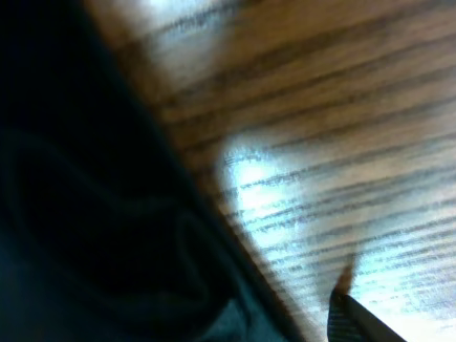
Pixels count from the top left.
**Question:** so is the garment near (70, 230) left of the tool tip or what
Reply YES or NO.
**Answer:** YES

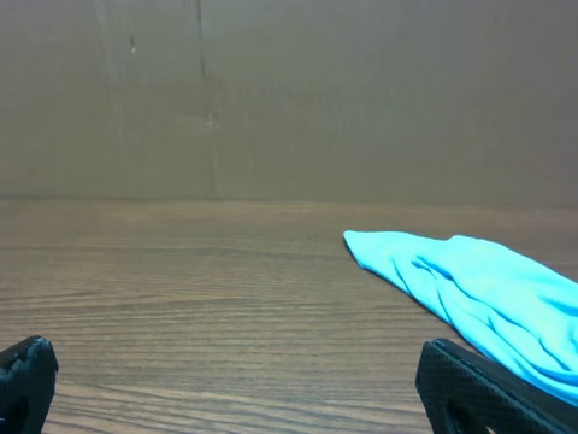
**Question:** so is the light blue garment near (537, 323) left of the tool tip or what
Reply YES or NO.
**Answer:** NO

